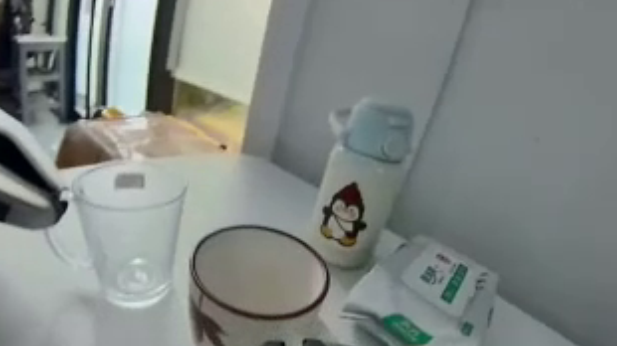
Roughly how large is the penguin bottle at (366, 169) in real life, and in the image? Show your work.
True span ≈ 18.2 cm
Endpoints: (351, 268), (377, 99)
Apparent span = sqrt((377 - 351)^2 + (268 - 99)^2) = 171 px
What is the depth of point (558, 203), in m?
0.356
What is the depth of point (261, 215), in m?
0.408
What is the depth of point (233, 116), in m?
1.286
